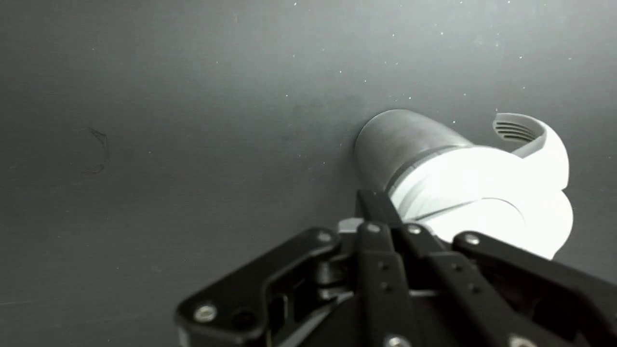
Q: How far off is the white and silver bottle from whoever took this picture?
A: 168mm.
